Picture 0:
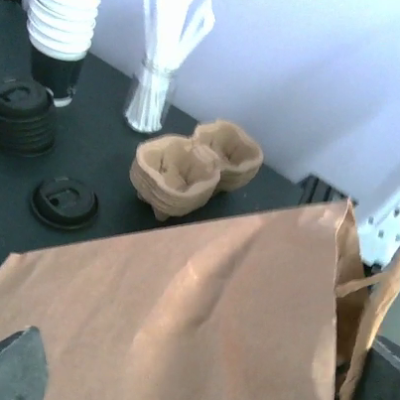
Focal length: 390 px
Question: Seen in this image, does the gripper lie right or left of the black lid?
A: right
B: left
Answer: A

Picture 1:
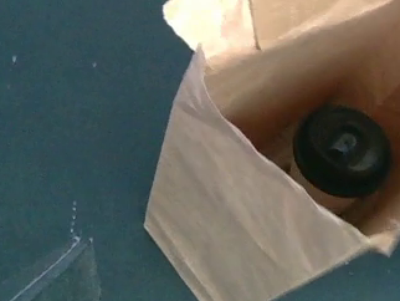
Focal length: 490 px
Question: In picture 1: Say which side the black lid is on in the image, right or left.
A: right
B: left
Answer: A

